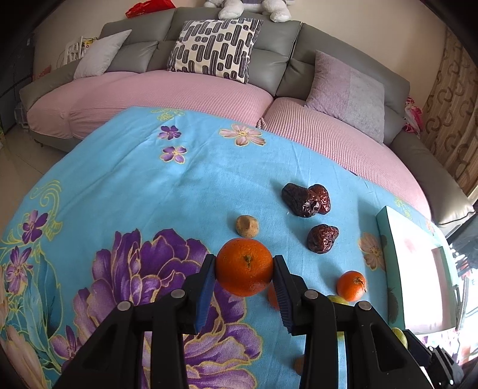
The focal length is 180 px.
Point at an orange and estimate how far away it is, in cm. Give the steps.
Pixel: (244, 264)
Endpoints: (215, 265), (272, 268)
Apparent size = sqrt((272 - 215)^2 + (268 - 265)^2) = 57 px
Real size ≈ 3.5 cm
Distance from the camera = focal length * real size / apparent size = 180 * 3.5 / 57 = 11.1 cm
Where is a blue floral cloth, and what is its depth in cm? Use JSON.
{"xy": [128, 215], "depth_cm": 17.1}
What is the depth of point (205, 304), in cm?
8.2
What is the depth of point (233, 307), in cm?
14.5
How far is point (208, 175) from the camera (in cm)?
24.0
